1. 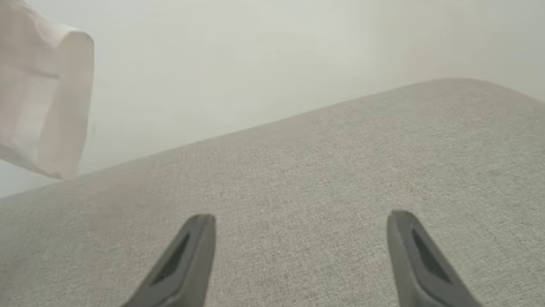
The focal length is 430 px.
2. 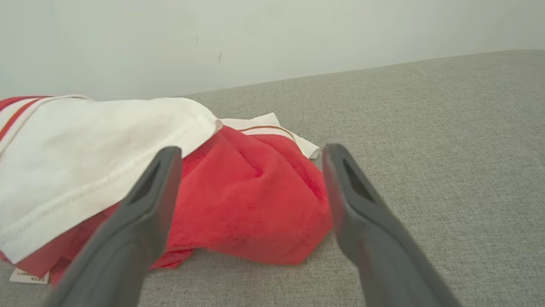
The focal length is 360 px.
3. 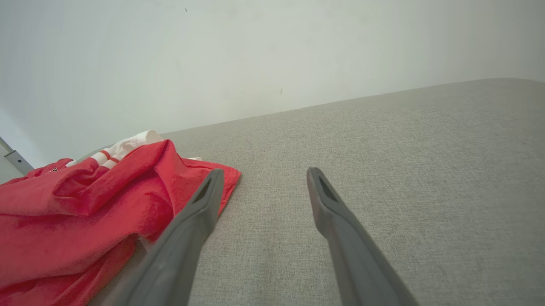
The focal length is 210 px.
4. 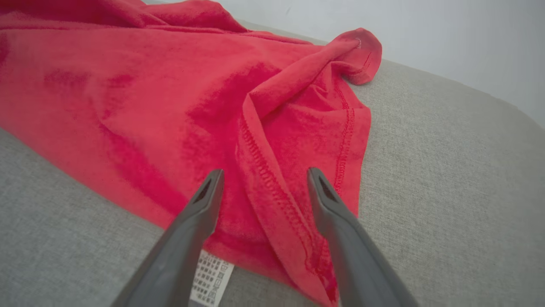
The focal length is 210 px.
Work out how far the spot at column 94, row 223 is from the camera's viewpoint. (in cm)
11.3
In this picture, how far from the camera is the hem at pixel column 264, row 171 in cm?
11.7
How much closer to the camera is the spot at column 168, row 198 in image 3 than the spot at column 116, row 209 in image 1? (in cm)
15.7
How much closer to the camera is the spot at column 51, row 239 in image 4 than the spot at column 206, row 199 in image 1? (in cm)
23.5
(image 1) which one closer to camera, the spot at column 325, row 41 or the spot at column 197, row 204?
spot at column 197, row 204
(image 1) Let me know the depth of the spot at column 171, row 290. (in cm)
8.7
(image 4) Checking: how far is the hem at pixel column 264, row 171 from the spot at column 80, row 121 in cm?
14.4
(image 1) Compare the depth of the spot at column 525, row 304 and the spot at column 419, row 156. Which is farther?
spot at column 419, row 156
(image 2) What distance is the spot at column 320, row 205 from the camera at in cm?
21.5
